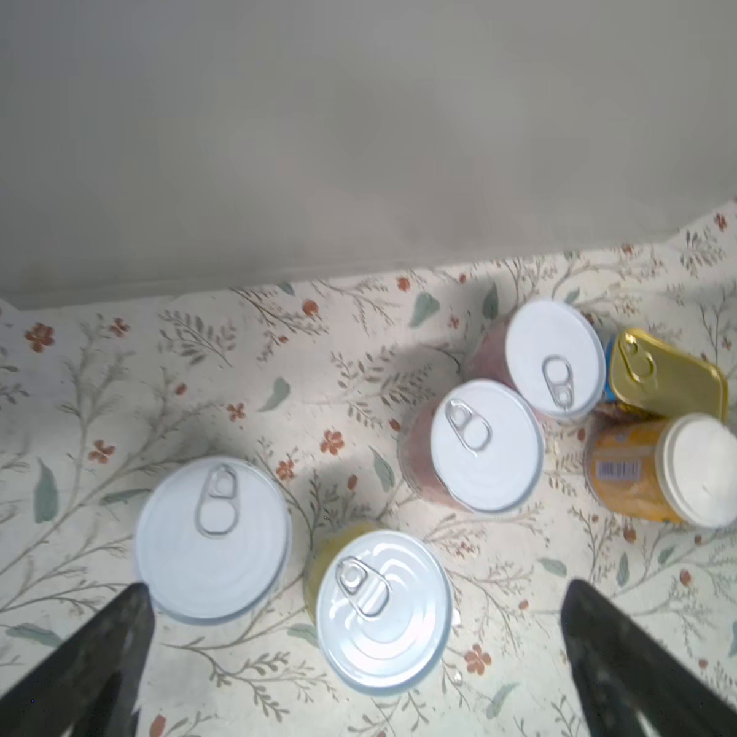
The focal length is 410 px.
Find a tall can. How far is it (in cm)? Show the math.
Location: (471, 441)
Edge pixels: (460, 508), (483, 379)
Size in the image = sqrt((483 - 460)^2 + (508 - 379)^2) = 131 px
Physical size ≈ 7.4 cm
Depth = focal length * physical size / size in the image = 410 * 7.4 / 131 = 23.2 cm
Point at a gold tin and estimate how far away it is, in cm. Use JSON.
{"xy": [663, 382], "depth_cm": 30.5}
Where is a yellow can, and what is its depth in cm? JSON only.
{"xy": [667, 469], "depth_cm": 26.2}
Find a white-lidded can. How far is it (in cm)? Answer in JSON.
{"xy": [213, 538], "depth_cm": 20.8}
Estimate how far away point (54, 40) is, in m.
0.12
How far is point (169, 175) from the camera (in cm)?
17.9
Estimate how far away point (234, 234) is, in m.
0.23
